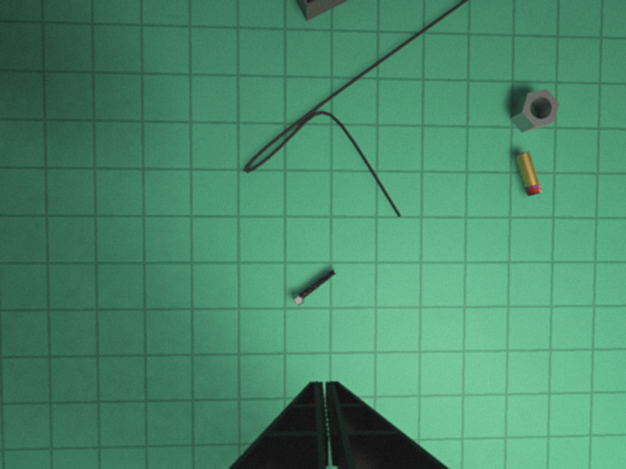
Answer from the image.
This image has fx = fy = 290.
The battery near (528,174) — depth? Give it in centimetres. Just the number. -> 33.2
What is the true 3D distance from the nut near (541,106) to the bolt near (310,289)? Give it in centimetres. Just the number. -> 34.3
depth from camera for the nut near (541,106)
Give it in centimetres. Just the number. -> 33.5
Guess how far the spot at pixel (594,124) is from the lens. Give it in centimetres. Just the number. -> 34.6
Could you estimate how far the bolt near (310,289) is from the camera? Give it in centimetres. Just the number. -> 33.0
